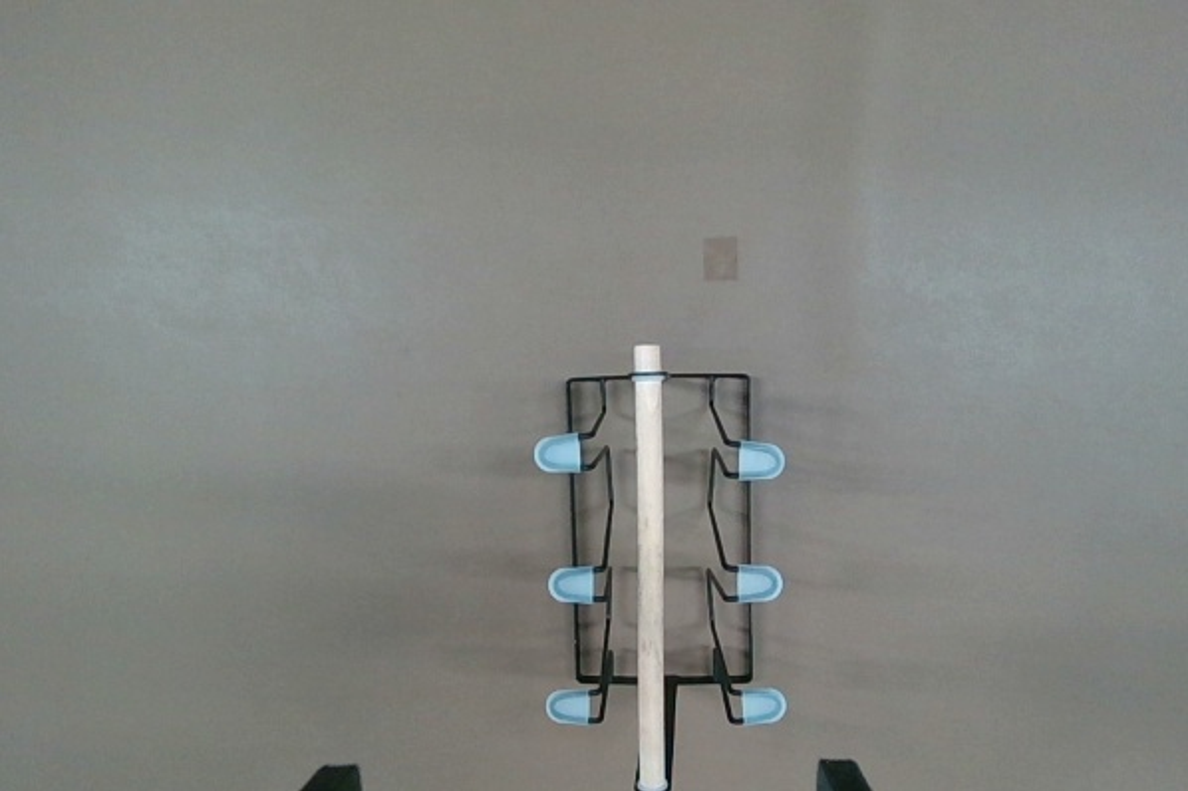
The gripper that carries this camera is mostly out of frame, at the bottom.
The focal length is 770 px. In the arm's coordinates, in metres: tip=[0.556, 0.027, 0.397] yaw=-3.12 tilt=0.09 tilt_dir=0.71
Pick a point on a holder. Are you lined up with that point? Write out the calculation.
Holder: at (751, 585)
Going straight down, the gripper lands at: (654, 537)
Error right in the picture ≈ 0.052 m
Error up in the picture ≈ -0.031 m
Picture right, in the arm's axes = (cos(yaw), sin(yaw)) = (cos(-3.12), sin(-3.12)) = (-1.000, -0.022)
Picture up, in the arm's axes = (-sin(yaw), cos(yaw)) = (0.022, -1.000)
Move = error right * picture right + error up * picture up = 0.052 * (-1.000, -0.022) + (-0.031) * (0.022, -1.000) = (-0.053, 0.030) m
Target = tip + move = (0.556, 0.027) + (-0.053, 0.030) = (0.503, 0.057) m
Length of the move = sqrt((-0.053)^2 + 0.030^2) = 0.061 m
Lined up (within 0.02 m)? 0.061 >= 0.02, so no
